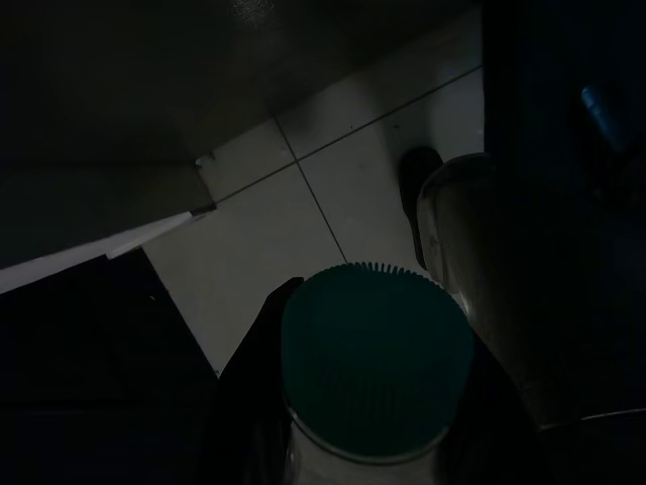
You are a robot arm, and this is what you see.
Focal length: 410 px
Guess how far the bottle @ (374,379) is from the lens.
I'd say 0.064 m.

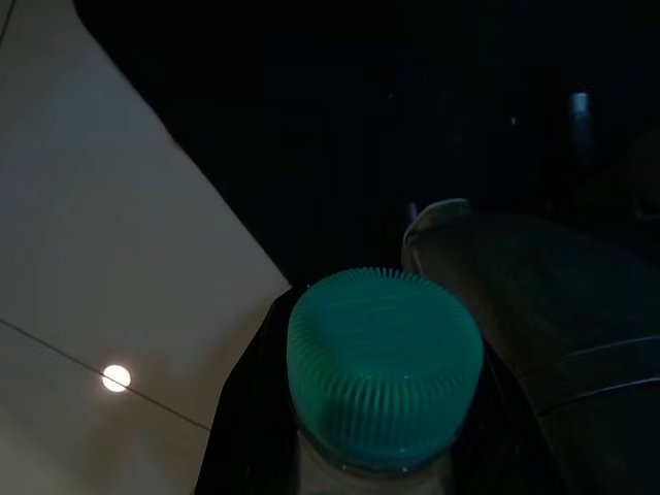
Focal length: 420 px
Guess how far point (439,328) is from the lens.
I'd say 0.069 m.

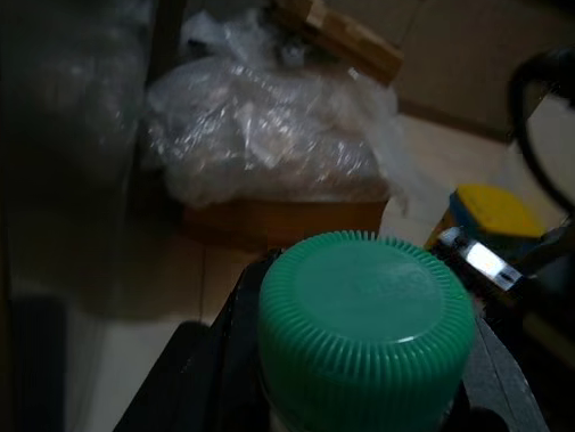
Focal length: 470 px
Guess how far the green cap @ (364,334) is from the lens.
I'd say 0.061 m.

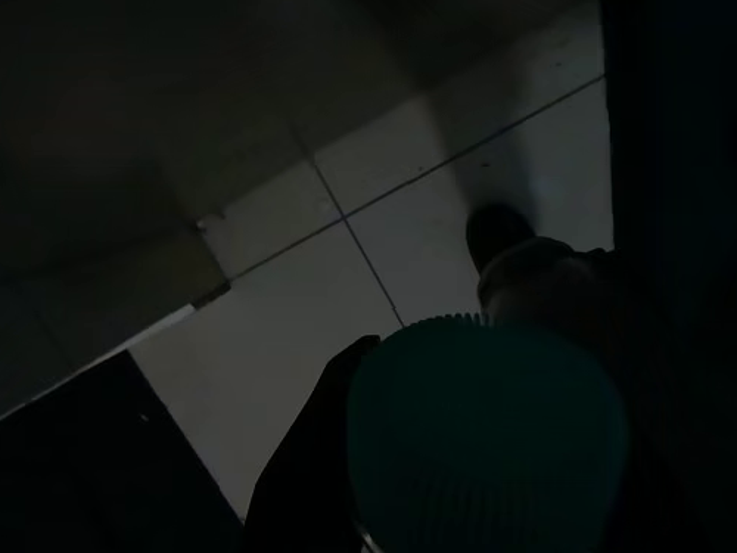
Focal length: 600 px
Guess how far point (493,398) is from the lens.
I'd say 0.069 m.

